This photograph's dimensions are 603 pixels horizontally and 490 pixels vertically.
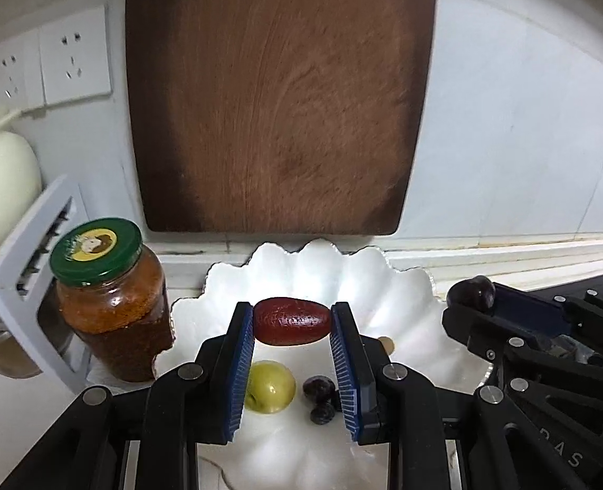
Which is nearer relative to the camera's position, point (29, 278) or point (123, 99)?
point (29, 278)

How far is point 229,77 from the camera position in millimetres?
238

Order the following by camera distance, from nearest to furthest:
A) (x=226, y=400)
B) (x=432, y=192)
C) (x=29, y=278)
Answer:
(x=226, y=400) → (x=29, y=278) → (x=432, y=192)

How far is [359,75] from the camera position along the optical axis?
0.806 feet

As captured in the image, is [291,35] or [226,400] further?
[291,35]

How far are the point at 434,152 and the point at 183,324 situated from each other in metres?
0.311

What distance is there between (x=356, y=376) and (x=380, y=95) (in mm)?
248

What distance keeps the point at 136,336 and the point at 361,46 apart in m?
0.305

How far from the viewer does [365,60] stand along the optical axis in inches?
9.36

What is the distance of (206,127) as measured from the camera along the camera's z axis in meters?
0.262

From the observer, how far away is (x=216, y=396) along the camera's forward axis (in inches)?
2.89

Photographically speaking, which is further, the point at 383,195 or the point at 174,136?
the point at 383,195

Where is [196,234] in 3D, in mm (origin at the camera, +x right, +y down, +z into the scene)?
(-122, -11, 364)

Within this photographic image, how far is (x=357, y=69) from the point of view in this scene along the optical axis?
0.243 meters

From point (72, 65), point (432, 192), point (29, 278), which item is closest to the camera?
point (29, 278)

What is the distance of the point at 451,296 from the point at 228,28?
248mm

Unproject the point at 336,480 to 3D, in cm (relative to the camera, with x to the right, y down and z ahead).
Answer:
(2.9, 18.8, 20.8)

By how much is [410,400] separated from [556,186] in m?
0.485

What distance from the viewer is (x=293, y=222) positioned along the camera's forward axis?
32.5cm

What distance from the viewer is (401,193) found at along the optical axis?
0.314 m

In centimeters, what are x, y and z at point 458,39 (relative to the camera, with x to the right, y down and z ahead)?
(16.1, -20.4, 25.0)

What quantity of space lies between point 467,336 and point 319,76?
0.732 ft

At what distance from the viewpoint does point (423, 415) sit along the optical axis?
6.4 cm
